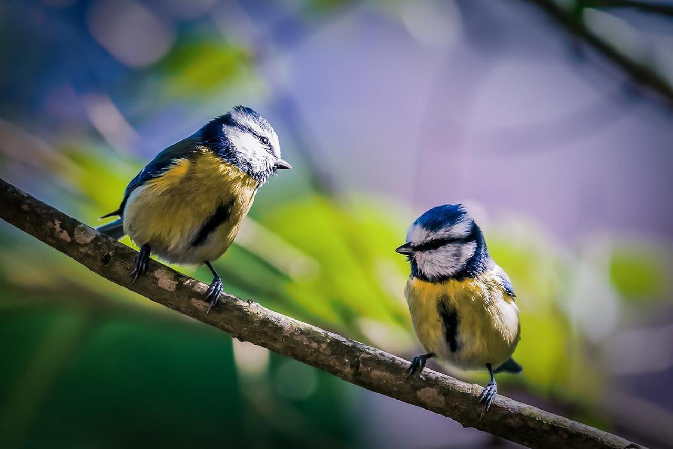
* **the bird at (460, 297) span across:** 4.1 cm
